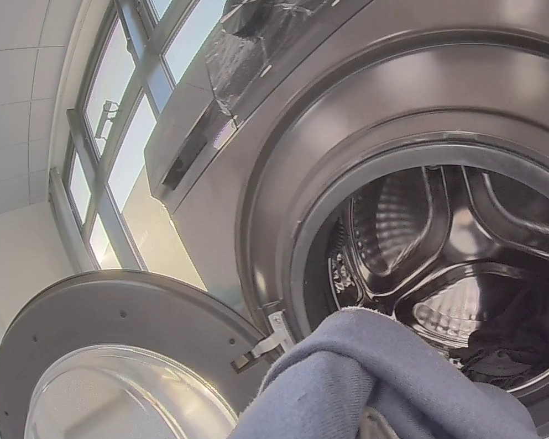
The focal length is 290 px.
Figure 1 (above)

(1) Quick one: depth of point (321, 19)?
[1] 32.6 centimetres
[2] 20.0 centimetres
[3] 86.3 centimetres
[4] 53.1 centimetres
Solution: [2] 20.0 centimetres
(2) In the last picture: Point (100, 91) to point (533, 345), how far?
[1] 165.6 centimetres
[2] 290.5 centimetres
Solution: [2] 290.5 centimetres
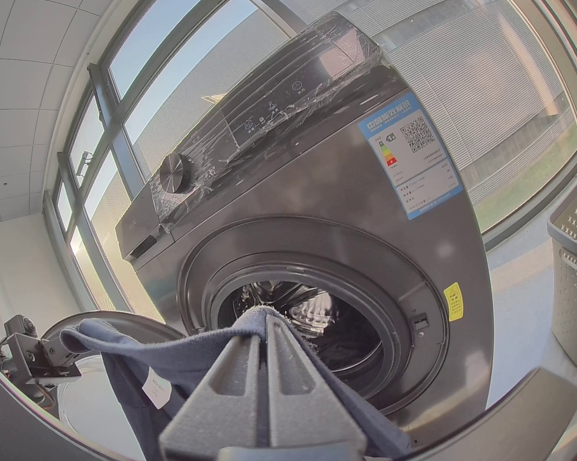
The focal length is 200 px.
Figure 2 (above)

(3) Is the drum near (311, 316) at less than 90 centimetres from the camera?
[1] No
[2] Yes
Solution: [2] Yes
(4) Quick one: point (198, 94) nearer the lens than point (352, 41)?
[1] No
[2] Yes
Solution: [1] No
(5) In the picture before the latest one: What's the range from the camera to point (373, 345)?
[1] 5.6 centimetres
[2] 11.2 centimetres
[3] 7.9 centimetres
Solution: [3] 7.9 centimetres
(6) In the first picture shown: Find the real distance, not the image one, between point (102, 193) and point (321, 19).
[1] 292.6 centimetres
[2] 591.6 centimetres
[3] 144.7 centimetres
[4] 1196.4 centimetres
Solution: [1] 292.6 centimetres
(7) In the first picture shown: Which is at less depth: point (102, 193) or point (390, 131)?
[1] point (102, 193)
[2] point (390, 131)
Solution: [2] point (390, 131)
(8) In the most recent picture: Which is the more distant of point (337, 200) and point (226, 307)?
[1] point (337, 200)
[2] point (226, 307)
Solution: [2] point (226, 307)
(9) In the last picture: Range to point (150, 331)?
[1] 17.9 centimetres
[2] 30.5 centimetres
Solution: [2] 30.5 centimetres
